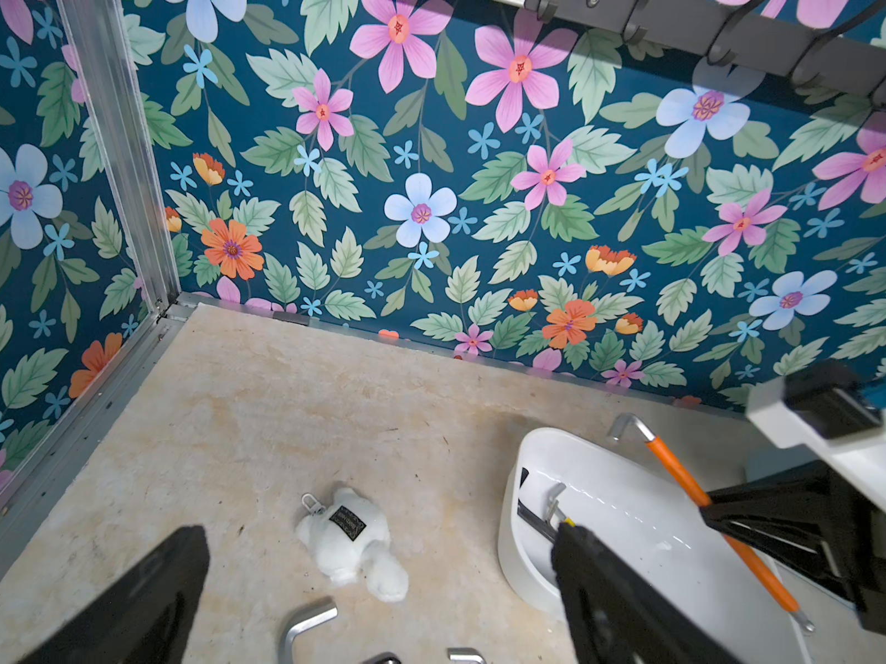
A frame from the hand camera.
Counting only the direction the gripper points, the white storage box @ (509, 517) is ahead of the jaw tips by 0.17 metres.
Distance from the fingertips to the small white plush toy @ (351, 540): 0.25 metres.
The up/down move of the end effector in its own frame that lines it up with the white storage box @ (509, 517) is 0.20 metres down.
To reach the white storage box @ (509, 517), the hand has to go right.
